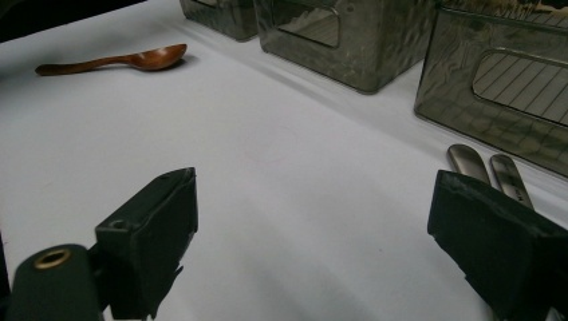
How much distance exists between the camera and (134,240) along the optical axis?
0.061m

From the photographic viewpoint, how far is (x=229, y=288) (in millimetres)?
146

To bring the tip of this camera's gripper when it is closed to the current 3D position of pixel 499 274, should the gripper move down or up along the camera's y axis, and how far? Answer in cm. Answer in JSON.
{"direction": "down", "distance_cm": 1.8}

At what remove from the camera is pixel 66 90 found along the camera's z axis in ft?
1.023

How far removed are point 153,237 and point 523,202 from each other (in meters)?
0.179

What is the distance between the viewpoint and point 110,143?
0.784ft

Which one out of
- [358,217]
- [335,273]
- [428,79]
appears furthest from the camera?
[428,79]

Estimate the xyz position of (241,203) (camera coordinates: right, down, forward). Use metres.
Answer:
(-0.026, 0.027, 0.181)

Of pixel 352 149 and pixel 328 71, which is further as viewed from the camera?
pixel 328 71

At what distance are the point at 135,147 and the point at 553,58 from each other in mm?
267

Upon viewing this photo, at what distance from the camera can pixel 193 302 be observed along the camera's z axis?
14.3 centimetres

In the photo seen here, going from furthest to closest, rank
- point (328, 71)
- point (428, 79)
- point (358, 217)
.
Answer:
point (328, 71)
point (428, 79)
point (358, 217)

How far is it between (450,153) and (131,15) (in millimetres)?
501

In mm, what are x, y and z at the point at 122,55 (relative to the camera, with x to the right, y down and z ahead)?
(-198, -131, 356)

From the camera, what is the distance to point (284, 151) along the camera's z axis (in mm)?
208

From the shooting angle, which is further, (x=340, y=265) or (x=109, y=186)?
(x=109, y=186)

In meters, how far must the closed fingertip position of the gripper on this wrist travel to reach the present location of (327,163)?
0.085

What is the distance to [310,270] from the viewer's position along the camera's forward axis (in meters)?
0.147

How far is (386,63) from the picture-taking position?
0.756 ft

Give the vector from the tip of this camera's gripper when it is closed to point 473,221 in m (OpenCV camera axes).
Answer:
(0.040, 0.007, -0.038)

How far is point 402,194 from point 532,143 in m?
0.079

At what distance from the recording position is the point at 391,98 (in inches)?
9.19

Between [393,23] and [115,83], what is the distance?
0.278m

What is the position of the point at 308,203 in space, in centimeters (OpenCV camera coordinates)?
(1.5, 2.6, 17.5)

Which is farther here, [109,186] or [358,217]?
[109,186]

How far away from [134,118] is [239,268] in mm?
181

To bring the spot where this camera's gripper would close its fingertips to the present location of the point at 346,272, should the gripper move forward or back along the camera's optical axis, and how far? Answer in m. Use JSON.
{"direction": "forward", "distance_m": 0.032}
